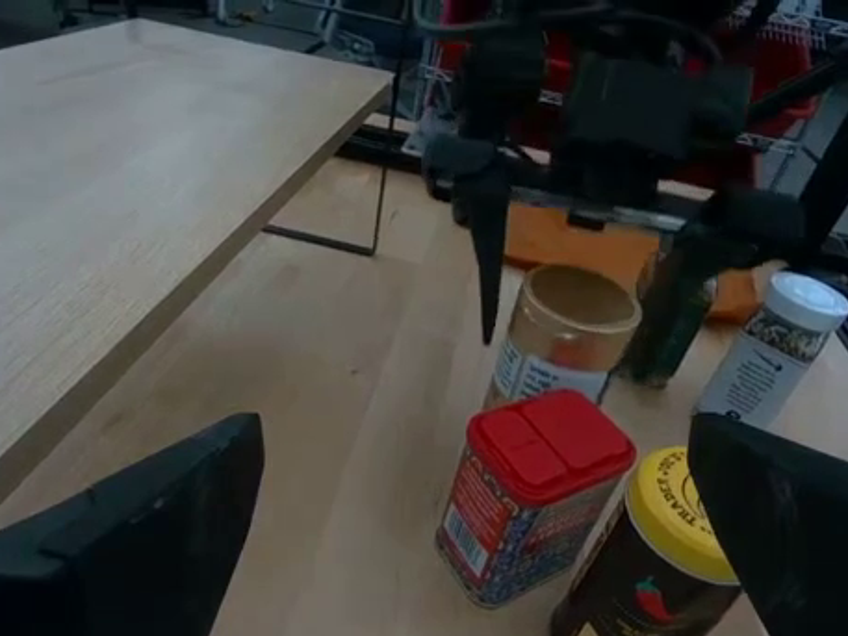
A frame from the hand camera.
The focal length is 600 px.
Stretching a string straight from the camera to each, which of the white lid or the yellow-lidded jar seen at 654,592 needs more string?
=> the white lid
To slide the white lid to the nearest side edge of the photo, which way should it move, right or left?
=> right
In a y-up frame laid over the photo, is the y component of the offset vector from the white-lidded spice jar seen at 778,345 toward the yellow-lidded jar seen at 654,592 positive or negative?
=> negative
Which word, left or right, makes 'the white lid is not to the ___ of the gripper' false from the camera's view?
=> right
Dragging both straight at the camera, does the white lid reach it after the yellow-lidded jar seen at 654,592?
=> yes
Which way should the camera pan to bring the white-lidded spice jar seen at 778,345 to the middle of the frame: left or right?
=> right
